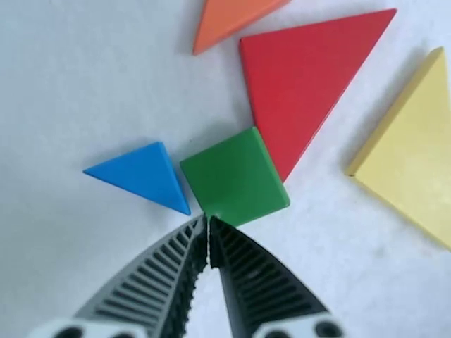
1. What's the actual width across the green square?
3.3 cm
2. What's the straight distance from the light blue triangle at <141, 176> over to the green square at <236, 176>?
3.8 cm
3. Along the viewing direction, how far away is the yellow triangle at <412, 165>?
13.3 cm
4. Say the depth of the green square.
12.6 cm
